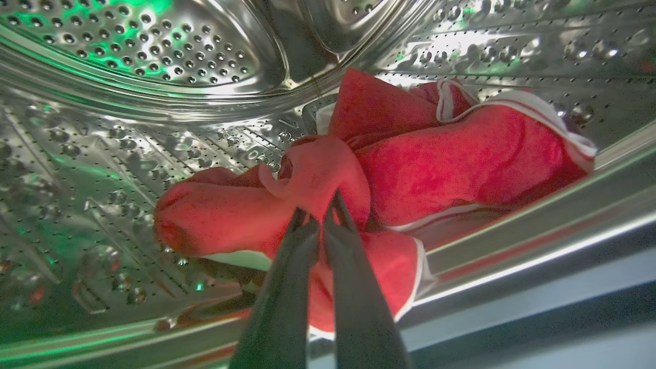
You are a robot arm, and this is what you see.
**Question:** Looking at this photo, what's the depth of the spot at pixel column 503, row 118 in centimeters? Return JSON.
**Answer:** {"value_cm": 15.0}

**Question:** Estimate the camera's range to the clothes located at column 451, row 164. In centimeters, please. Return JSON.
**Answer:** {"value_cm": 15.2}

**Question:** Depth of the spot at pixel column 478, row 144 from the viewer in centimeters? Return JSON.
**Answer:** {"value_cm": 15.0}

